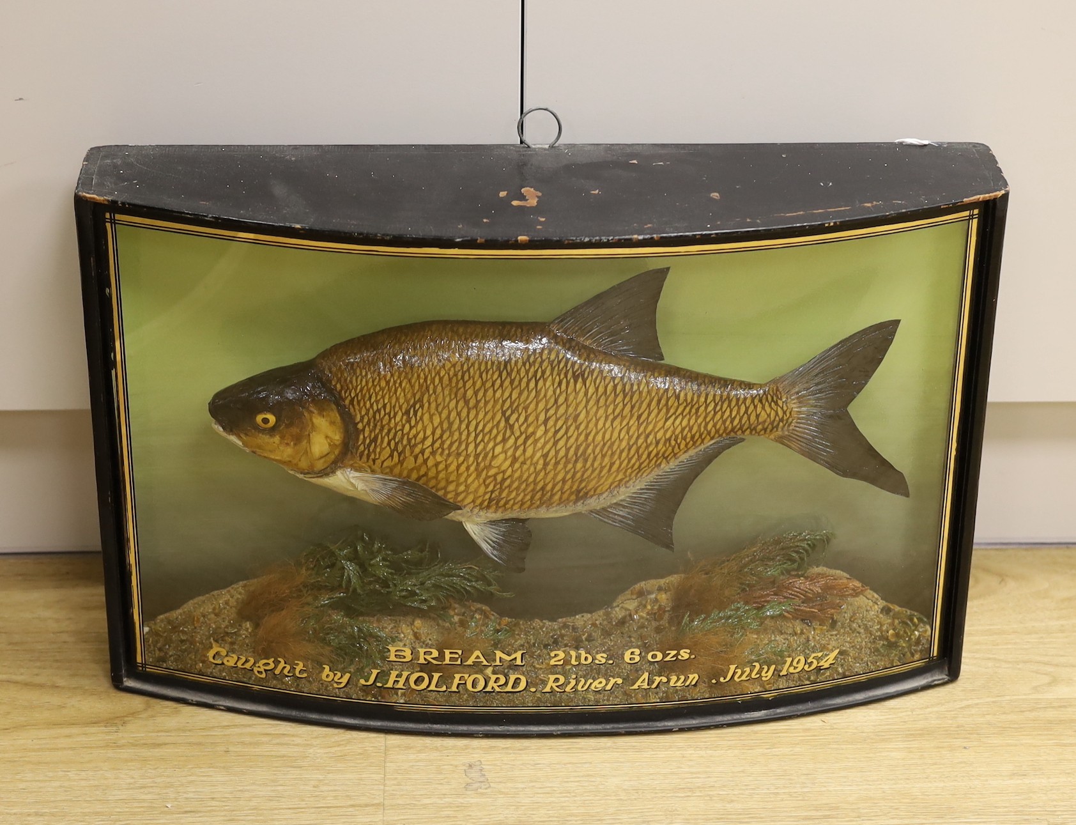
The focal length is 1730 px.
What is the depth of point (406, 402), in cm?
100.5
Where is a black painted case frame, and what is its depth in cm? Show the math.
Position in the image: (605, 228)
Endpoints: (88, 338), (992, 312)
Apparent size = sqrt((992 - 88)^2 + (338 - 312)^2) = 904 px
Actual size ≈ 53.5 cm
Depth = focal length * actual size / apparent size = 1730 * 53.5 / 904 = 102.4 cm
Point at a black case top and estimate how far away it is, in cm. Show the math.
Position in the image: (541, 188)
Endpoints: (76, 195), (1006, 188)
Apparent size = sqrt((1006 - 76)^2 + (195 - 188)^2) = 930 px
Actual size ≈ 54.2 cm
Depth = focal length * actual size / apparent size = 1730 * 54.2 / 930 = 100.8 cm
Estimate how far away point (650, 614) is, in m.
1.058
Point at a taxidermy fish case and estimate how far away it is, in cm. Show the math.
Position in the image: (540, 427)
Endpoints: (95, 434), (979, 420)
Apparent size = sqrt((979 - 95)^2 + (434 - 420)^2) = 884 px
Actual size ≈ 52.9 cm
Depth = focal length * actual size / apparent size = 1730 * 52.9 / 884 = 103.5 cm
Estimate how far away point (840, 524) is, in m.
1.066
